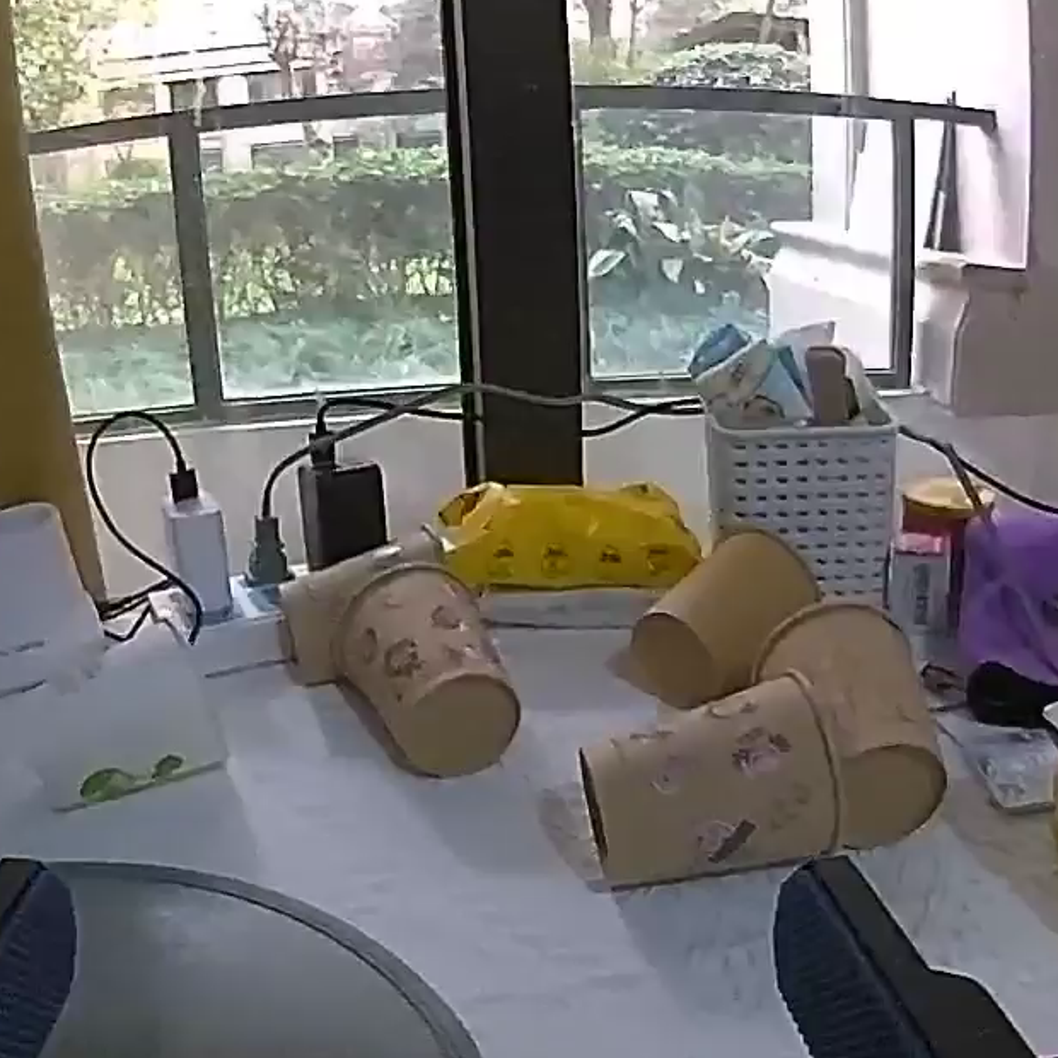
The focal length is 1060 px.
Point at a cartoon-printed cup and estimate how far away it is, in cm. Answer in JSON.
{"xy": [727, 785], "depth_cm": 34.1}
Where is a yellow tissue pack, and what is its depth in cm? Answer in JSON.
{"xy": [509, 531], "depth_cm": 56.5}
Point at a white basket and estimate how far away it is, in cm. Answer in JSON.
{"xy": [813, 485], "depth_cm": 51.7}
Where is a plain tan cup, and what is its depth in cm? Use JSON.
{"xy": [709, 630], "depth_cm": 46.6}
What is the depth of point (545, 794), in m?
0.434
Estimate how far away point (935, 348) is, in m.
2.145
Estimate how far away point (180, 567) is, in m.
0.565
